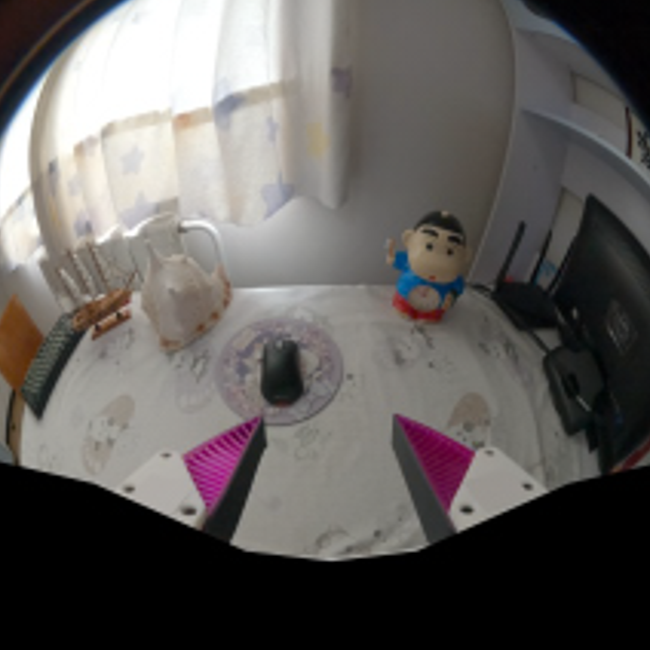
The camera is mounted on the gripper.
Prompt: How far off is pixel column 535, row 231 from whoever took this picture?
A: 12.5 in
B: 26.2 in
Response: B: 26.2 in

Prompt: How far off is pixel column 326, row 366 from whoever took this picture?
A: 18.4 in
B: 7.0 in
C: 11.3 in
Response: A: 18.4 in

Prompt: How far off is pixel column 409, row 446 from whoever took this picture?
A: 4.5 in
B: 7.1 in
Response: A: 4.5 in

